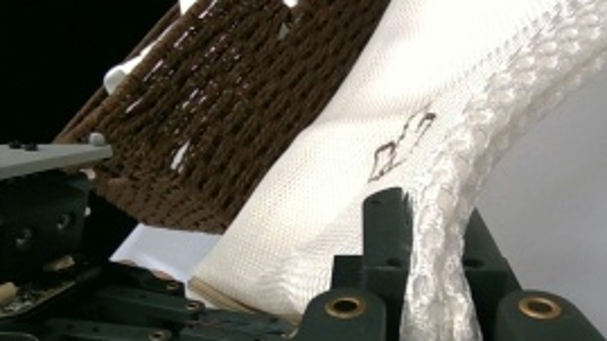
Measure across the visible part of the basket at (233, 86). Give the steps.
Physical size ≈ 10.8 cm
Opposite edges: (199, 0), (320, 109)
Apparent size = √((320 − 199)² + (109 − 0)²) = 163 px
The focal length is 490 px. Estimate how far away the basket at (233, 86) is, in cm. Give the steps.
Distance from the camera = focal length × physical size / apparent size = 490 × 10.8 / 163 = 32.5 cm
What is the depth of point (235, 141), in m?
0.332
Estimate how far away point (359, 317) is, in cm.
7.0
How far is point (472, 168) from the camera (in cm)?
9.4
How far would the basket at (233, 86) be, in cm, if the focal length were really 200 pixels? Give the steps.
Distance from the camera = focal length × physical size / apparent size = 200 × 10.8 / 163 = 13.3 cm
